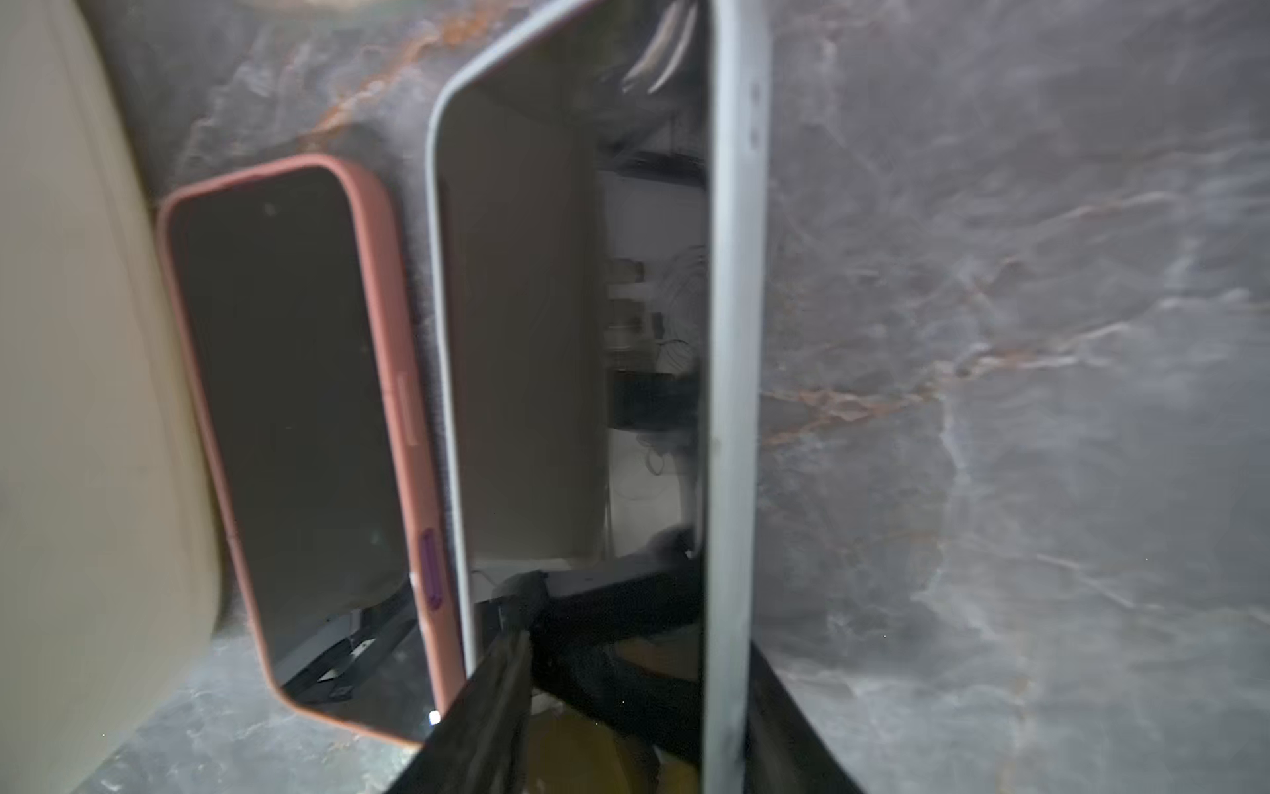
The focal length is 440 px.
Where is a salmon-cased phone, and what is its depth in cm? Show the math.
Location: (289, 412)
Endpoints: (259, 165), (398, 744)
Apparent size = √((398 - 259)² + (744 - 165)²) = 595 px
Real size ≈ 15.3 cm
Depth = focal length · real size / apparent size = 440 · 15.3 / 595 = 11.3 cm
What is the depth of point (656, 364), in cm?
9.4
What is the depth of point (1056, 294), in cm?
7.6
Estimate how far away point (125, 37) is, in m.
0.127
